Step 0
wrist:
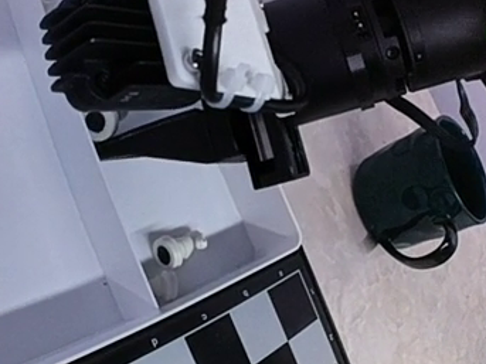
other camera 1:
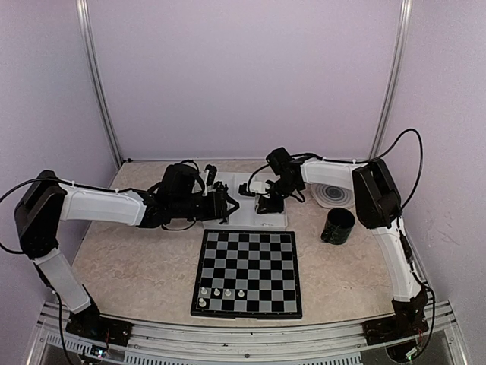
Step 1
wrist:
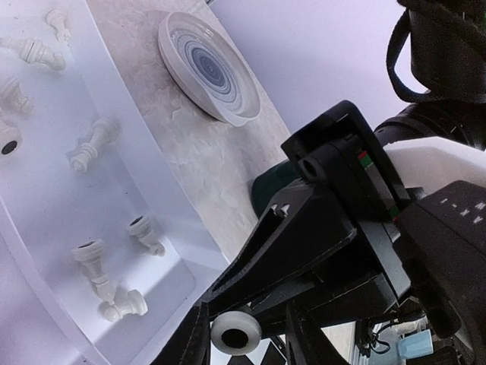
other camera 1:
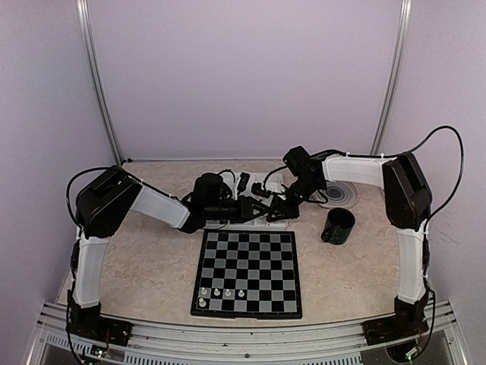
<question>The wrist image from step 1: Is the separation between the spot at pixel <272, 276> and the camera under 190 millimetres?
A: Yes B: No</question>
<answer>A</answer>
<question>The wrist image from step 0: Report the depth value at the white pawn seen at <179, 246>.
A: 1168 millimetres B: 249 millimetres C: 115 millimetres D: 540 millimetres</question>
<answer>B</answer>
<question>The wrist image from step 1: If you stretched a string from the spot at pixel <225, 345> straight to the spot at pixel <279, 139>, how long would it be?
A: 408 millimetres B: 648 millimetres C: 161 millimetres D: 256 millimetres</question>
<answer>A</answer>
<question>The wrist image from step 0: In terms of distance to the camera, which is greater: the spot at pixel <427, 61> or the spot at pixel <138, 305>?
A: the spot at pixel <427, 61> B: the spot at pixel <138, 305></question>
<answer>B</answer>
